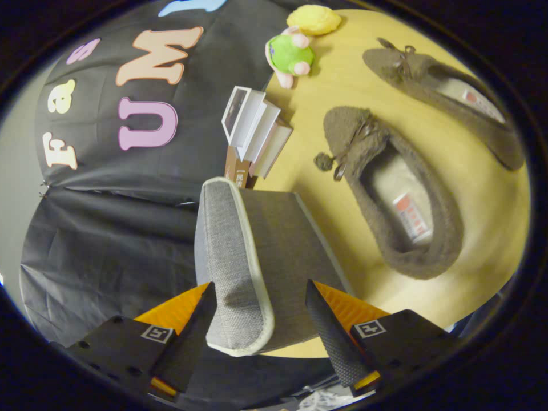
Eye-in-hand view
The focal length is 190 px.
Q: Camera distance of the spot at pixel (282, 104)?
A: 17.8 inches
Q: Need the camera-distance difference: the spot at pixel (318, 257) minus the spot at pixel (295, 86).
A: -6.1 inches
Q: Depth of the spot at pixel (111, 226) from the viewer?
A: 27.7 inches
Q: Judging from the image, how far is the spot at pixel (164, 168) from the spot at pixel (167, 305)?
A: 39.0 inches
